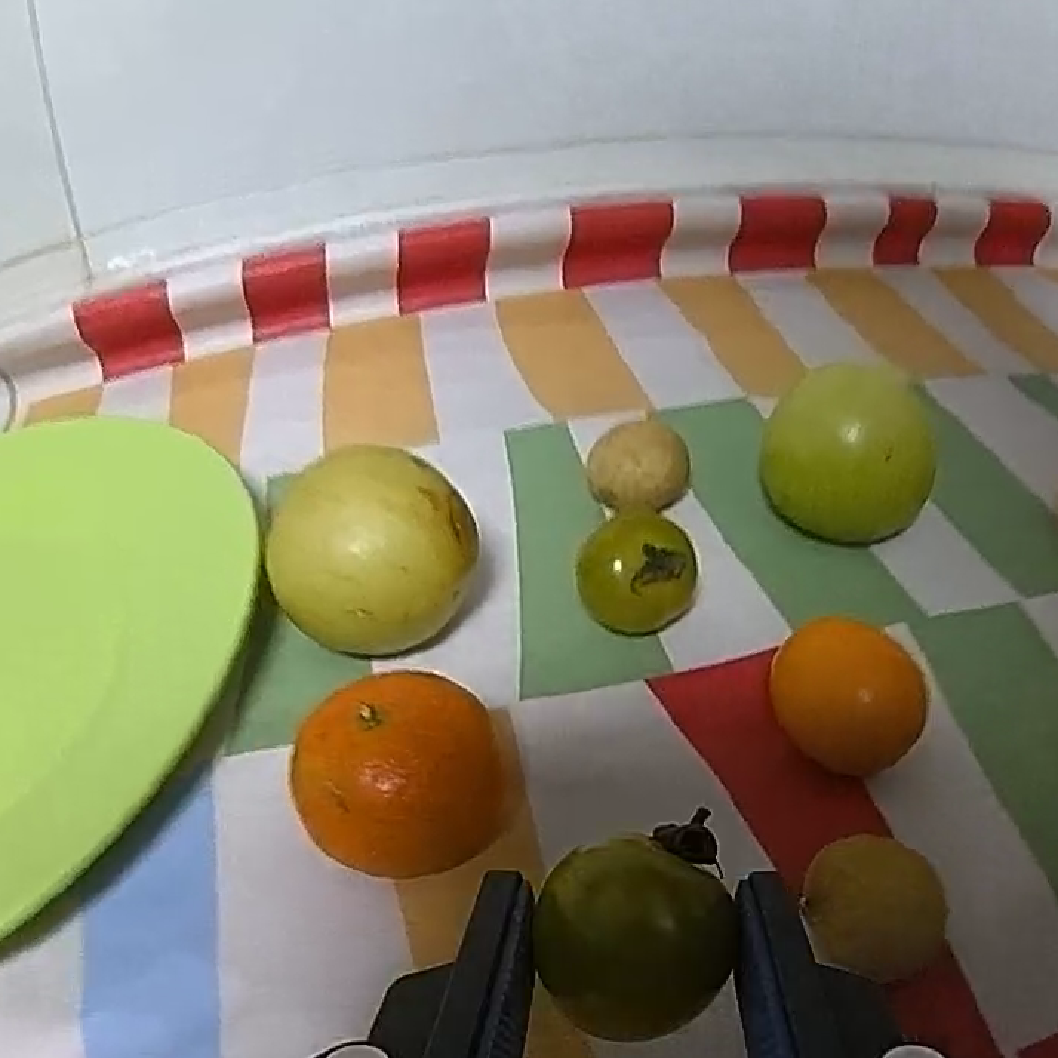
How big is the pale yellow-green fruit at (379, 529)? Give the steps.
Real span ≈ 4.9 cm
Edges: (326, 646), (413, 455)
Apparent span = √((413 - 326)² + (646 - 455)²) = 210 px
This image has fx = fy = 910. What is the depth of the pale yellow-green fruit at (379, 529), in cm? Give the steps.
Depth = focal length × real span / apparent span = 910 × 4.9 / 210 = 21.2 cm
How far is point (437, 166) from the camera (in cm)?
33.9
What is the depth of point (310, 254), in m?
0.325
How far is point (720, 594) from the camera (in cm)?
23.7
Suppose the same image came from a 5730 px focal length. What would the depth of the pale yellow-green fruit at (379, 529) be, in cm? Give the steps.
Depth = focal length × real span / apparent span = 5730 × 4.9 / 210 = 133.7 cm
